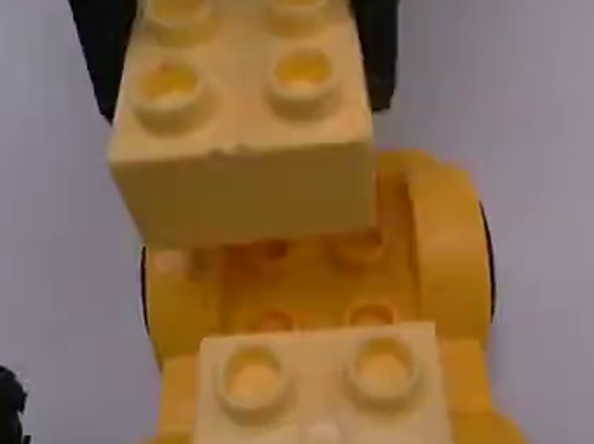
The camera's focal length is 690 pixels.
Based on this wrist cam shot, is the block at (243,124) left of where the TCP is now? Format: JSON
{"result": true}

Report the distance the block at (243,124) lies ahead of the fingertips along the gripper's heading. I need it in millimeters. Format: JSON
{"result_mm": 10}

